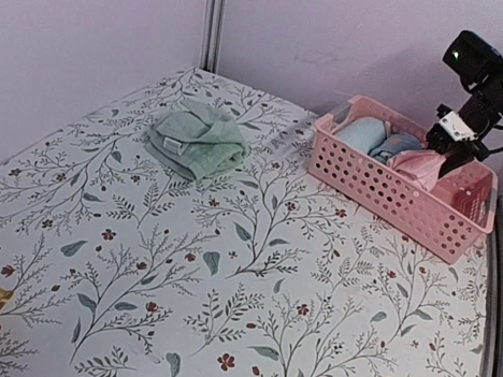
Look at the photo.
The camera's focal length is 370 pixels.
- Which item is narrower across in real life, the green towel at x=198, y=142 or the pink towel at x=420, y=167?
- The pink towel.
- Moving the basket at x=446, y=218 toward the green towel at x=198, y=142: up or down, as seen in the picture?
- Up.
- Imagine someone sliding the green towel at x=198, y=142 over to the basket at x=446, y=218. Right or left, in the image?
- Right.
- The location of the basket at x=446, y=218: how do I move the pink towel at x=420, y=167 there, using the camera's left/right, up/down and forward/back?
- Right by 0.017 m; down by 0.073 m; back by 0.037 m.
